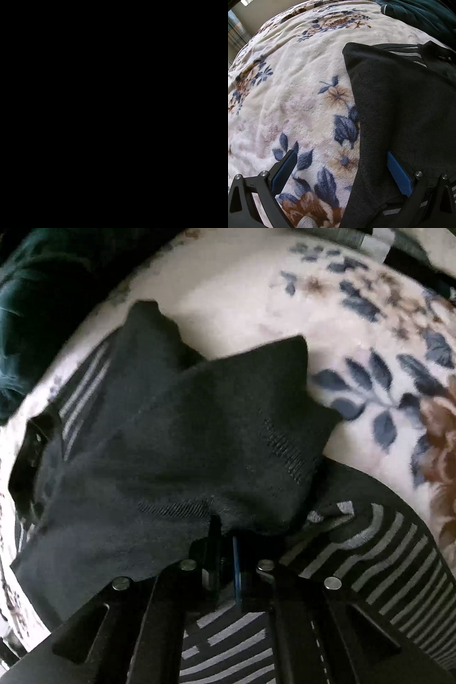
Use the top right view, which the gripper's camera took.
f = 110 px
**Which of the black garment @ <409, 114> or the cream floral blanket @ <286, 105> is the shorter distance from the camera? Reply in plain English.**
Depth-wise, of the black garment @ <409, 114> and the cream floral blanket @ <286, 105>, the nearer is the black garment.

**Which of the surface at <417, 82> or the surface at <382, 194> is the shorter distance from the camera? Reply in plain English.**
Depth-wise, of the surface at <417, 82> and the surface at <382, 194>, the nearer is the surface at <382, 194>.

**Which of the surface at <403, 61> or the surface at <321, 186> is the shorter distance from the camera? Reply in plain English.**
Depth-wise, of the surface at <403, 61> and the surface at <321, 186>, the nearer is the surface at <321, 186>.

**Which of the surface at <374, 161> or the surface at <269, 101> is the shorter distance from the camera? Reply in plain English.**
Depth-wise, of the surface at <374, 161> and the surface at <269, 101>, the nearer is the surface at <374, 161>.

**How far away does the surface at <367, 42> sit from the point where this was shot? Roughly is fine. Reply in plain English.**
Seen from the camera, the surface at <367, 42> lies at a depth of 175 mm.

